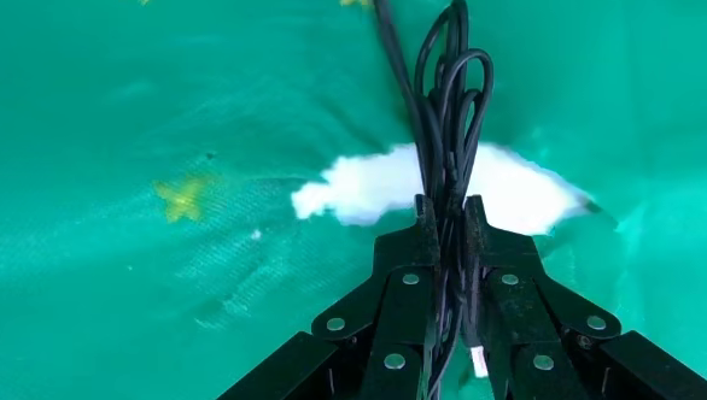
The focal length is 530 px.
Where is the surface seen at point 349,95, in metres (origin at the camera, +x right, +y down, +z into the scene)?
(-0.001, -0.034, 0.175)

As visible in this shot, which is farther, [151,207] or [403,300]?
[151,207]

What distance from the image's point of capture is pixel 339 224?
0.584 ft

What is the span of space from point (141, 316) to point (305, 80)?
0.091 meters

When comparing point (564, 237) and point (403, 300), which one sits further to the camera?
point (564, 237)

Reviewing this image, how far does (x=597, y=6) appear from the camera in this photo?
0.601ft

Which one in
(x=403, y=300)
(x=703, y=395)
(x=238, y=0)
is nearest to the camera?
(x=703, y=395)

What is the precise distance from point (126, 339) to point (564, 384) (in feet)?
0.460

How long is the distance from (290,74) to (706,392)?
141 mm

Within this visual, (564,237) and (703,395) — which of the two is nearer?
(703,395)

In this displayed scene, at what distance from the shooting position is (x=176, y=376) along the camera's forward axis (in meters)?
0.175

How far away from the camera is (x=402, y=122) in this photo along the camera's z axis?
0.584 feet

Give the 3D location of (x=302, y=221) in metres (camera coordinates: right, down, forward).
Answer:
(-0.016, 0.007, 0.176)

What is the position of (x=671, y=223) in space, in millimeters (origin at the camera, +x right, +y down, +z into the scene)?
(125, 9, 193)

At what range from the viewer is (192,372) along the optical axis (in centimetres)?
17.6

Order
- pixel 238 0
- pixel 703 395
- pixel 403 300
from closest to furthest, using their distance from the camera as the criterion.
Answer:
pixel 703 395 → pixel 403 300 → pixel 238 0

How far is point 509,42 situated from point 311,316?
4.60 inches

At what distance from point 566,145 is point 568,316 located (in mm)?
103

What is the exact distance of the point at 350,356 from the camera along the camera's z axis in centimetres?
9.8

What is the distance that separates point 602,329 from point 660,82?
0.446 feet

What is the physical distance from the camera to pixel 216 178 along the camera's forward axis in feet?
0.565

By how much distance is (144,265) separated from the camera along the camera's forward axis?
17.1cm

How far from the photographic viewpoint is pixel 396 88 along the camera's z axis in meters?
0.177
